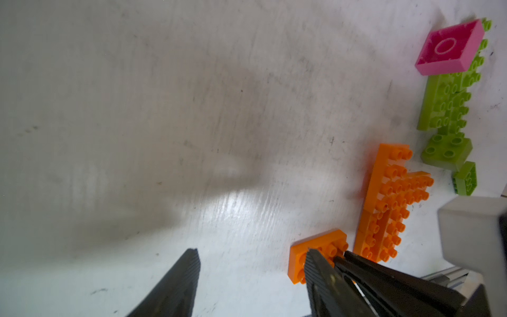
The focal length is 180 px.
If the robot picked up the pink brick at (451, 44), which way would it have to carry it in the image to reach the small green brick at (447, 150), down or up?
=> down
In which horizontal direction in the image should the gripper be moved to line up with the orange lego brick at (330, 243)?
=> right
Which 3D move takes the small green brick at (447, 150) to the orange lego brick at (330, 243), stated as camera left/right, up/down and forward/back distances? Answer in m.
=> 0.147 left, then 0.084 down, then 0.032 back
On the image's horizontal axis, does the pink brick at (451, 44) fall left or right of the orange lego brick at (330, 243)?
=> right
